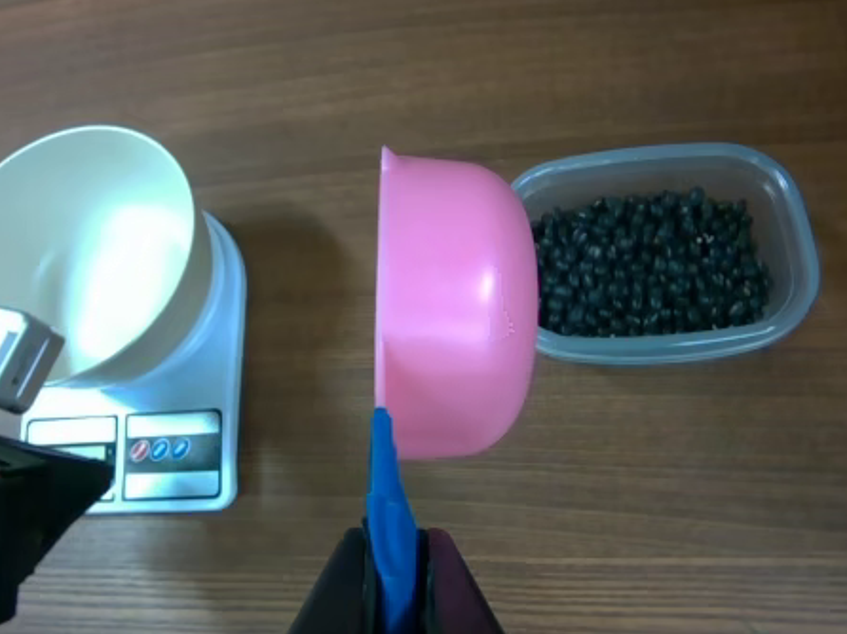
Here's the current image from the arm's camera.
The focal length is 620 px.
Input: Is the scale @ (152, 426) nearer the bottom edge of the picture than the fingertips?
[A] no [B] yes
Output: A
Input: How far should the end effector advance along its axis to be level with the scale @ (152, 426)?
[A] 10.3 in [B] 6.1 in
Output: A
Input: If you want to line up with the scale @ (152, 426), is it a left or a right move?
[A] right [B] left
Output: B
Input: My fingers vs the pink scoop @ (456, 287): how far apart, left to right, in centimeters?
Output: Right: 1.1 cm
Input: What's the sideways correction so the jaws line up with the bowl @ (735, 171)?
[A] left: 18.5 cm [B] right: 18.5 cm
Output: B
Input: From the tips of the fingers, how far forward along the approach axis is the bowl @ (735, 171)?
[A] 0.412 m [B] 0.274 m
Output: B
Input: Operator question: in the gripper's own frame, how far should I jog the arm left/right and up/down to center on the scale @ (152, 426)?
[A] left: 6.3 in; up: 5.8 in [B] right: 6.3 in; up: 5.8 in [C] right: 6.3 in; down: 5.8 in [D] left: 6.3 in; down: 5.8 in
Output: D
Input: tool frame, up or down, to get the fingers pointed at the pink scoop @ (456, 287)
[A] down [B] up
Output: B
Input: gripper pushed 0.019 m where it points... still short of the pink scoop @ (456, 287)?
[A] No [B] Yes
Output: B
